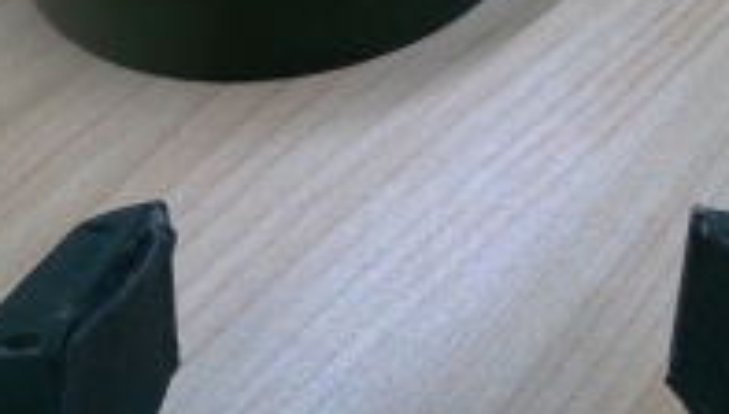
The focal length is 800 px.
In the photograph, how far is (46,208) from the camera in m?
0.172

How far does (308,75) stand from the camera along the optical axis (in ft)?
0.619

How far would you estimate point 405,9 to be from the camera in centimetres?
18.3

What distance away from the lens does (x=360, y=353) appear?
0.146 meters

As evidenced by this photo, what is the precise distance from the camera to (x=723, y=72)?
17.8cm

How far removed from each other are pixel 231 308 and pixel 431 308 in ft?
0.125

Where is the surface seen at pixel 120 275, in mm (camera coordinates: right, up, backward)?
(-26, -7, -83)

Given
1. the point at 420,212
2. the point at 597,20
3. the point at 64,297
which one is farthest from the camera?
the point at 597,20

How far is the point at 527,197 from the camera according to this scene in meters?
0.163

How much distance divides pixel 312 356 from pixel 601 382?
51 millimetres

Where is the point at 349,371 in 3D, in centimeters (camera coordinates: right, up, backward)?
(-0.3, -3.0, -14.4)

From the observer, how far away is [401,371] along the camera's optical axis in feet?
0.469

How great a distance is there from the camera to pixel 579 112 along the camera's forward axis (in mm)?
175

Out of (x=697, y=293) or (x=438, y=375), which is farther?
(x=438, y=375)

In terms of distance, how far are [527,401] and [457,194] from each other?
46 mm

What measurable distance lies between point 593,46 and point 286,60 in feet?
0.233

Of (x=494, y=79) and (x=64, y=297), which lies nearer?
(x=64, y=297)

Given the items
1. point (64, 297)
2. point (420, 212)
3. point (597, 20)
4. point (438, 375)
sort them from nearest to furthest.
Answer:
point (64, 297) → point (438, 375) → point (420, 212) → point (597, 20)

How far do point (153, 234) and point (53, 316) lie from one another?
0.073 feet

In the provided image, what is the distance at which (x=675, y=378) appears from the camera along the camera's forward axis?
0.325 feet

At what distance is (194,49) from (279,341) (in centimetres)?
7.4

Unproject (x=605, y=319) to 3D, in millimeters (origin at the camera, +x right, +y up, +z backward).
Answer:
(43, -20, -146)

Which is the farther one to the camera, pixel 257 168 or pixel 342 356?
pixel 257 168
